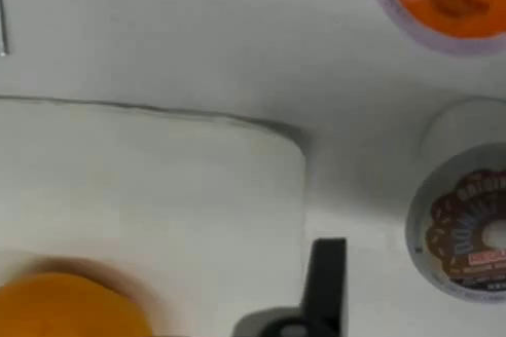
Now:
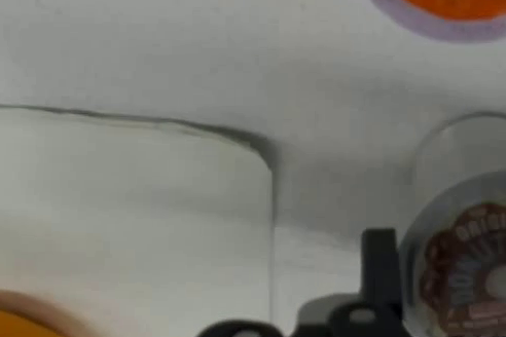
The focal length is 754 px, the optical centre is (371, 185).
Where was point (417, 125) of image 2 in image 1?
[427, 118]
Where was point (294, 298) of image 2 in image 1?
hidden
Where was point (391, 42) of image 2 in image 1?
[406, 49]
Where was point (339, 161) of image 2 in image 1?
[362, 148]
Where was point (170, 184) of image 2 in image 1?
[218, 167]
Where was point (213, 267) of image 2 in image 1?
[253, 238]
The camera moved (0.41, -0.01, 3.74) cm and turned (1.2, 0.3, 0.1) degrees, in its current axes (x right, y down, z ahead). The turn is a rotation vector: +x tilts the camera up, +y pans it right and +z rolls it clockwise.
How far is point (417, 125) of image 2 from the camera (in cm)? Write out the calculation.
Match in image 1: (427, 118)
Lens distortion: small
Without the rotation = (427, 118) rotated by (-1.2, -0.3, -0.1) degrees = (423, 134)
Parallax in y = 134 - 125 = 9 px, too small to triangulate
Depth ≈ 19.8 cm
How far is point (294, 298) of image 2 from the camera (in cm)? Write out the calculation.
Match in image 1: hidden, so can't triangulate
Depth ≈ 22.6 cm
